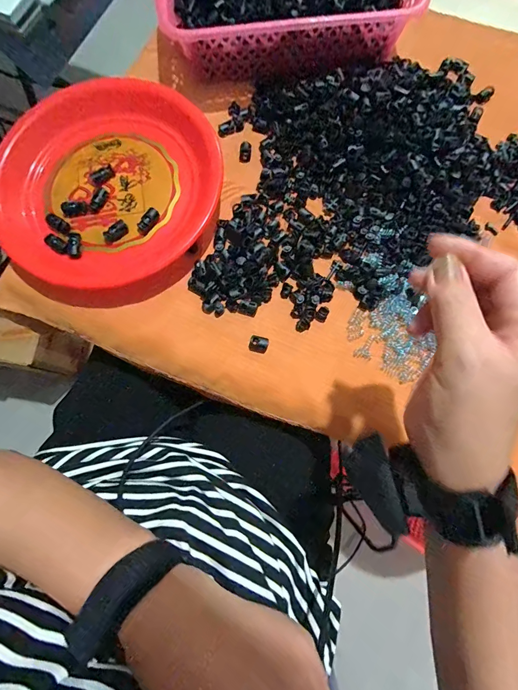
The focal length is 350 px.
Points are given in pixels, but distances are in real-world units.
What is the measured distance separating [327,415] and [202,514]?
0.506 ft

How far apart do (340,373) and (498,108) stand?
40.1 cm

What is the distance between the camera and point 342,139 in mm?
403

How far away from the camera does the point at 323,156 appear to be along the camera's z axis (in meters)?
0.409

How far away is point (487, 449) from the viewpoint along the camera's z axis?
0.182 m

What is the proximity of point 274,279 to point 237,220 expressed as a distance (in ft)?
0.275

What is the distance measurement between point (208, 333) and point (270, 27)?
13.98 inches

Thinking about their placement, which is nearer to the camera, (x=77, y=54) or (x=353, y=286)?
(x=353, y=286)

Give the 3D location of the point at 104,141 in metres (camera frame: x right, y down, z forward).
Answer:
(-0.189, -0.248, 0.423)

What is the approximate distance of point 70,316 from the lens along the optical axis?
39.4cm

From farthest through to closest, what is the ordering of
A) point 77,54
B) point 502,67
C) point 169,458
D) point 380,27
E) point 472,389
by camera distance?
1. point 77,54
2. point 502,67
3. point 380,27
4. point 169,458
5. point 472,389

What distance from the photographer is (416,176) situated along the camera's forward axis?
38.1cm

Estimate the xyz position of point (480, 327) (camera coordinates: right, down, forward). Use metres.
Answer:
(0.115, -0.009, 0.180)

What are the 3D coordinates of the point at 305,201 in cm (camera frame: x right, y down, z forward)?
(5.5, -17.1, 41.2)

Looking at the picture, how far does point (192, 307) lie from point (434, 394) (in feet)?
0.883

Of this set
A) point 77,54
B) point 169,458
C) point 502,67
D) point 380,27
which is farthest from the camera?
point 77,54

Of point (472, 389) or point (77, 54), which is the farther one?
point (77, 54)

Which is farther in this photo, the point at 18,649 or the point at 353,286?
the point at 353,286

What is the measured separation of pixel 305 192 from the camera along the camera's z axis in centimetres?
41.4

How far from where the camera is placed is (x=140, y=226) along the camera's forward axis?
1.293 feet

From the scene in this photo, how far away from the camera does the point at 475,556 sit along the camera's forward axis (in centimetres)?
20.4

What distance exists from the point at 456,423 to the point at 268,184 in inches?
13.45

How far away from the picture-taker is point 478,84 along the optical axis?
1.482 feet
